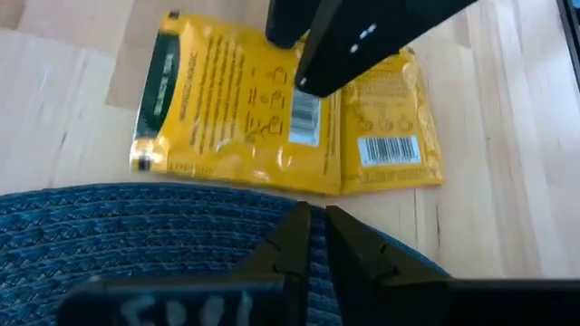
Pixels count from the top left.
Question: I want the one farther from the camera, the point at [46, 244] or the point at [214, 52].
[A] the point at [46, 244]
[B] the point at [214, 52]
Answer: B

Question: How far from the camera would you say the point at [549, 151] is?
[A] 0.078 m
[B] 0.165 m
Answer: B

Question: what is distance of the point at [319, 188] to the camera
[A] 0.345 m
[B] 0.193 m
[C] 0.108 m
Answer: C

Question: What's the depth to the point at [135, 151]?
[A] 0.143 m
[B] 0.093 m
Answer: B

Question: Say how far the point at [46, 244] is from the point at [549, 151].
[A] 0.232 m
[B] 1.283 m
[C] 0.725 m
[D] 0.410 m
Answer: A

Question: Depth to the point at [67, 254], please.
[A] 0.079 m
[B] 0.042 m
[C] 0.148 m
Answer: A

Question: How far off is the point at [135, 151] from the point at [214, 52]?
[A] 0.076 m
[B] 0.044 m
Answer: B

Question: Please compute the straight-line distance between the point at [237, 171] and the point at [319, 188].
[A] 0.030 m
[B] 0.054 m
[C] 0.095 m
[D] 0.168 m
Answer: A

